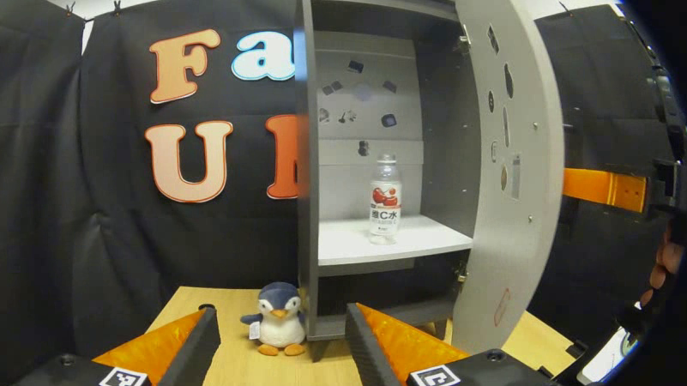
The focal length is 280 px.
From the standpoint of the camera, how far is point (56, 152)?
0.560 m

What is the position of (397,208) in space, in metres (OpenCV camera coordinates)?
(0.114, 0.035, 0.573)

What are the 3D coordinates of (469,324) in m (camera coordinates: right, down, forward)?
(0.317, 0.345, 0.535)

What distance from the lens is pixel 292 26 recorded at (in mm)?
908

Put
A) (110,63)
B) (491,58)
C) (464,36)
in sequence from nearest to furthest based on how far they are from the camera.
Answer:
(491,58) → (464,36) → (110,63)

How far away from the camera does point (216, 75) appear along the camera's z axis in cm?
85.2

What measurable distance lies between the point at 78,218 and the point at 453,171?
4.090 ft

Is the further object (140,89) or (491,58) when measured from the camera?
(140,89)

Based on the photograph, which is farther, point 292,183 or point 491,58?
point 292,183

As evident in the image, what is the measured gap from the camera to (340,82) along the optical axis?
2.508 feet

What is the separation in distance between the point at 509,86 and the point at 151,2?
54.80 inches

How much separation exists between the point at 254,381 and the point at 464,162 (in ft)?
2.540

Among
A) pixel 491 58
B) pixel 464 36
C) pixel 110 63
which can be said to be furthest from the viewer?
pixel 110 63

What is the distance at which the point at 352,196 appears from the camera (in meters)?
0.814

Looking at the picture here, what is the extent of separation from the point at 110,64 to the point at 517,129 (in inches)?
53.76

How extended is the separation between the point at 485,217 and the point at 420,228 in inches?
7.98

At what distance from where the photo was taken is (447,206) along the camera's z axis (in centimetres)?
71.5

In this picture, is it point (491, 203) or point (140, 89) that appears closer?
point (491, 203)

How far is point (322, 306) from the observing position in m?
0.667

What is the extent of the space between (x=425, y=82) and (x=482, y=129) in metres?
0.317

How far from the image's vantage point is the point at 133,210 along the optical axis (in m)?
0.848

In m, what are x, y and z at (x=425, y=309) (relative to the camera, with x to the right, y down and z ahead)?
(0.230, 0.339, 0.647)

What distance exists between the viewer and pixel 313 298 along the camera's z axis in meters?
0.510
